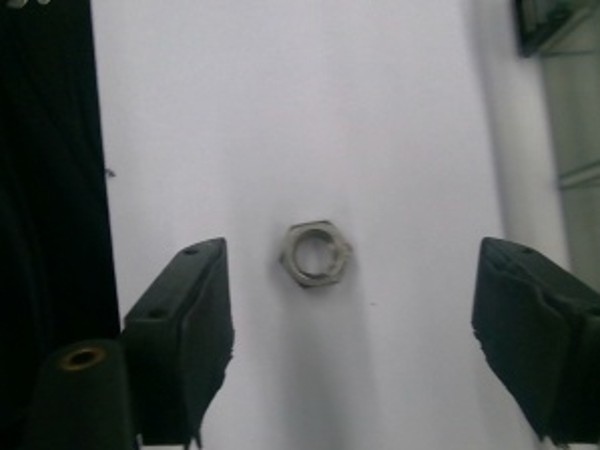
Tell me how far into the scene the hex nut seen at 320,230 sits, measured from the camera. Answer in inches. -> 5.5 inches
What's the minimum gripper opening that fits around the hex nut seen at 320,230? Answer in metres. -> 0.022 metres
